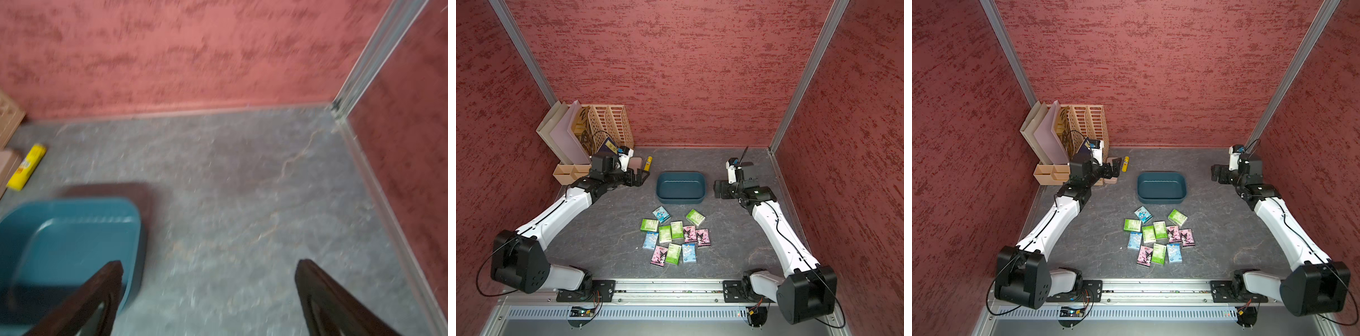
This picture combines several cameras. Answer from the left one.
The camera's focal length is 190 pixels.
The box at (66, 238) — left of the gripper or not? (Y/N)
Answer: Y
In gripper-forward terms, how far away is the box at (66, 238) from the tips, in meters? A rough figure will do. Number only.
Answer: 0.19
